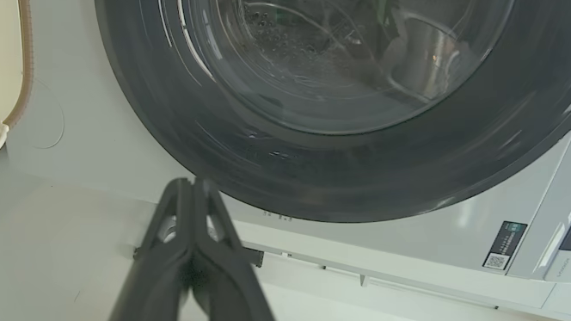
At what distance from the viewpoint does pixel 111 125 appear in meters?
0.486

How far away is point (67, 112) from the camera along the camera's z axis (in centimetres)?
47.4

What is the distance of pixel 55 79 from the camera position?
453mm

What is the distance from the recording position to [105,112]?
18.90 inches
